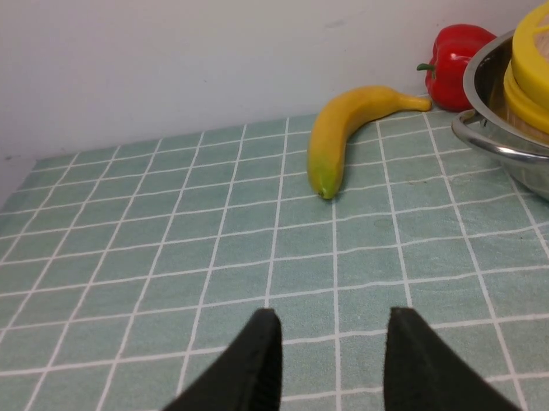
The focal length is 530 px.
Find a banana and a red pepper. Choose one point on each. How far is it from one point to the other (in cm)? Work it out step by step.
Banana: at (368, 102), depth ~ 50.3 cm
Red pepper: at (463, 38), depth ~ 48.2 cm
Gap in the image plane ~ 10.1 cm
Depth gap = 50.3 - 48.2 = 2.1 cm
Straight-line distance = sqrt(gap in the image plane**2 + depth gap**2) = sqrt(10.1**2 + 2.1**2) = 10.3 cm
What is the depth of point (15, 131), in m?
0.548
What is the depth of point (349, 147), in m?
0.488
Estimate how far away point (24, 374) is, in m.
0.328
